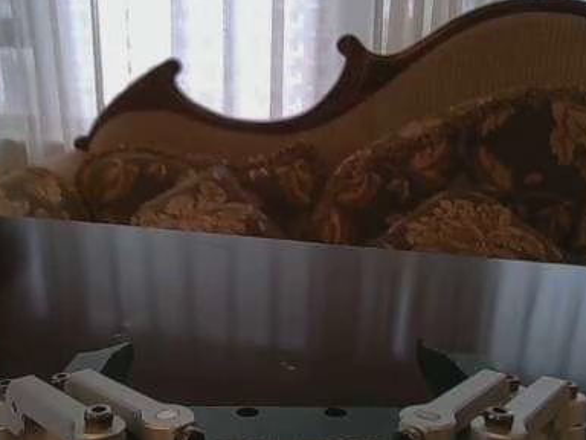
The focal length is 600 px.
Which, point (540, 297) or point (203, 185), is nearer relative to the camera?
point (540, 297)

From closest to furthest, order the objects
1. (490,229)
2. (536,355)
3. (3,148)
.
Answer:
1. (536,355)
2. (490,229)
3. (3,148)

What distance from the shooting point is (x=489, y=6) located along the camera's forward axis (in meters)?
1.655

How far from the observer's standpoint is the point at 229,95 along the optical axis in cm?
241.7

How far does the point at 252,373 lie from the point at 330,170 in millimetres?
1291

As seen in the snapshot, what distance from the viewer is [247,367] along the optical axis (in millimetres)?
390

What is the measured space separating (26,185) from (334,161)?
845 millimetres

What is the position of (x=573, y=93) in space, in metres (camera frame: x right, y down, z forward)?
(0.659, -0.298, 1.454)

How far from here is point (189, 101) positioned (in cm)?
185.1

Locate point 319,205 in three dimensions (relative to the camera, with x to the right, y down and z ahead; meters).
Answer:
(0.070, -0.040, 1.621)

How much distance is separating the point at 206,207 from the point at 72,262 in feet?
3.228

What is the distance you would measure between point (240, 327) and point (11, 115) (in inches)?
101.16

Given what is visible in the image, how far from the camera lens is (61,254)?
0.556 meters

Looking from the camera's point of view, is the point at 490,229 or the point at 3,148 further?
the point at 3,148

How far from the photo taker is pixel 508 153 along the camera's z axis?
1475mm

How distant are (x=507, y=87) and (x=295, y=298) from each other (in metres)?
1.236

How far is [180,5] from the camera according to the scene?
233.1 centimetres

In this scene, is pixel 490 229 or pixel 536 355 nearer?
pixel 536 355

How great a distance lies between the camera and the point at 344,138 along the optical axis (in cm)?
173.1

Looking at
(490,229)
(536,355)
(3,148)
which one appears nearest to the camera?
(536,355)

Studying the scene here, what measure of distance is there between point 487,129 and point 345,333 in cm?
117.4

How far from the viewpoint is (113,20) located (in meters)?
2.388

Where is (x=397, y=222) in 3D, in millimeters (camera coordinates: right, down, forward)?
(253, 5, 1481)
